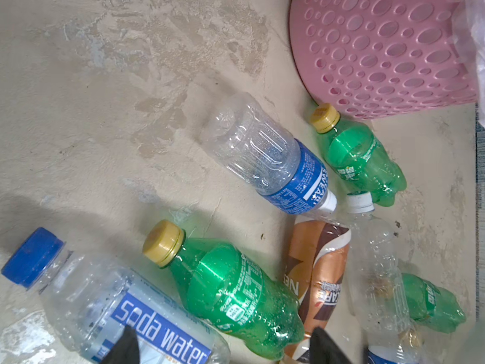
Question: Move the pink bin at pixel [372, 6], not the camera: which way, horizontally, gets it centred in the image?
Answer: Left.

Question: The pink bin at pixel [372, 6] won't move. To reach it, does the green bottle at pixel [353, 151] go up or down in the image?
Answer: Up.

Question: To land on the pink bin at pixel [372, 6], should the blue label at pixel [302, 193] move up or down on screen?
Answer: Up.

